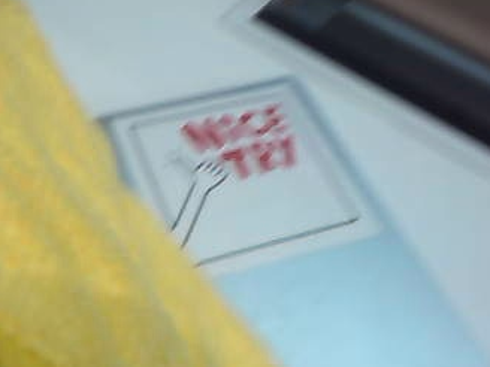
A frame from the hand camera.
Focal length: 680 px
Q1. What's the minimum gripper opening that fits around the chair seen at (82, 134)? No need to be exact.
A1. not in this picture

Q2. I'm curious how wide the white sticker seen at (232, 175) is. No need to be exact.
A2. 88 millimeters

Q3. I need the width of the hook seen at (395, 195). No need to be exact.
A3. can't see any hook

